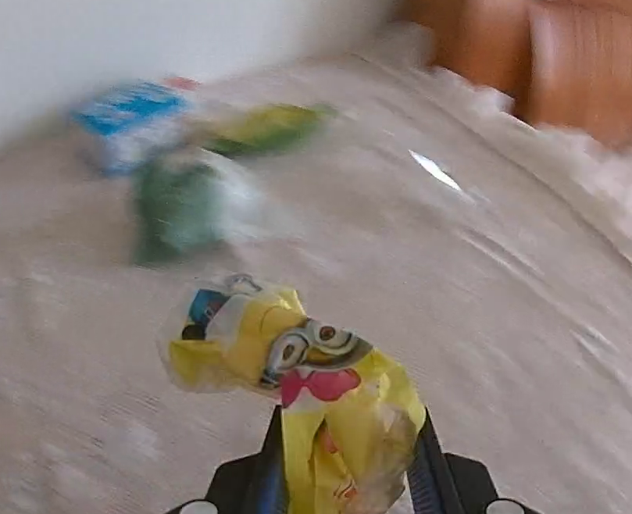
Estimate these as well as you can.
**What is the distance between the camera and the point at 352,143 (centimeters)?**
41.2 centimeters

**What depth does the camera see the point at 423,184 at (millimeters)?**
384 millimeters

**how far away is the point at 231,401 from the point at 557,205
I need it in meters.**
0.324 meters

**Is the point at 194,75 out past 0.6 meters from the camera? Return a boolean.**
false

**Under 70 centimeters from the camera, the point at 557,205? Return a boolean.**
true

